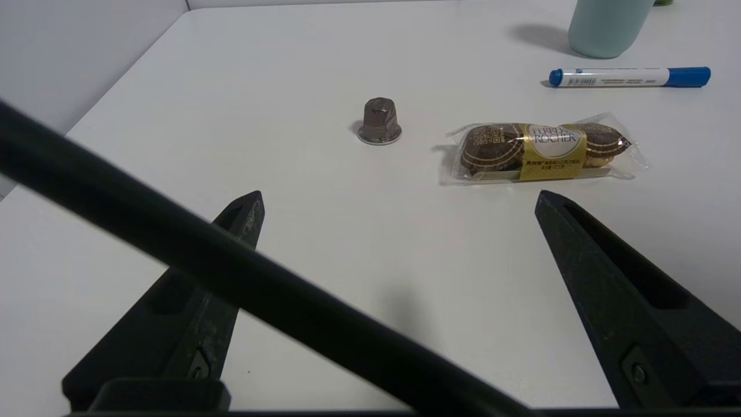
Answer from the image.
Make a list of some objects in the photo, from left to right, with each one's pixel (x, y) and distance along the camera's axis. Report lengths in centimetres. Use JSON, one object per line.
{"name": "chocolate candy pack", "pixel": [599, 145], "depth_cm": 24.6}
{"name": "green object", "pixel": [605, 29], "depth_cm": 37.3}
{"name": "blue white marker", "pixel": [687, 77], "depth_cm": 33.9}

